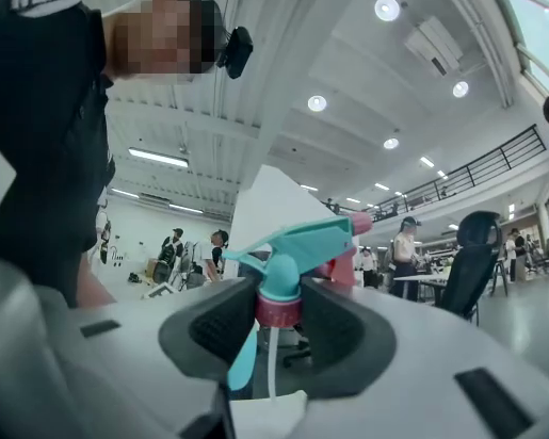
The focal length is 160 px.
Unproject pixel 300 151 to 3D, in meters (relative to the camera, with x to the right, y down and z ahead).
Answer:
(1.082, -2.835, 6.321)

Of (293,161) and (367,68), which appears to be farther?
(293,161)

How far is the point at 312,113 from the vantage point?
4.558m

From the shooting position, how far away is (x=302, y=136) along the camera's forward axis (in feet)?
18.142

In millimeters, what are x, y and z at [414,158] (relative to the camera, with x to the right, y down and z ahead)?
(5926, -2416, 5164)

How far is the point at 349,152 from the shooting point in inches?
237.33

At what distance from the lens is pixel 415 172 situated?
551.1 centimetres

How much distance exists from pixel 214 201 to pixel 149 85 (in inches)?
149.48

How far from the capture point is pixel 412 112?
3591mm

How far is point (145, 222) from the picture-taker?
15.949 ft

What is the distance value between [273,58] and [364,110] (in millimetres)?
4680

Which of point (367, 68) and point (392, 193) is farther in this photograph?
point (392, 193)

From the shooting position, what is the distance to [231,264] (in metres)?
3.010

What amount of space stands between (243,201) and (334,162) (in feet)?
17.070

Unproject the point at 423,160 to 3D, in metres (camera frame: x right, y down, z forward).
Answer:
(6.266, -2.277, 4.939)

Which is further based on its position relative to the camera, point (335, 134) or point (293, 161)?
point (293, 161)

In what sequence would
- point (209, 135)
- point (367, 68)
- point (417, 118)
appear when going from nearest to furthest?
point (209, 135) → point (367, 68) → point (417, 118)

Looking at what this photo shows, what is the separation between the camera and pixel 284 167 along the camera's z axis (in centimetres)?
717.5

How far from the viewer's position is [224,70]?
3.970 ft

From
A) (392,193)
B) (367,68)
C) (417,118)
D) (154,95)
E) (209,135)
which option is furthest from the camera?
(392,193)

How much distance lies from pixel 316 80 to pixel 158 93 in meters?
4.039

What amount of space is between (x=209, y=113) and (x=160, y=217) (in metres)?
4.738

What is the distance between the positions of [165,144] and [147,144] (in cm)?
48.0
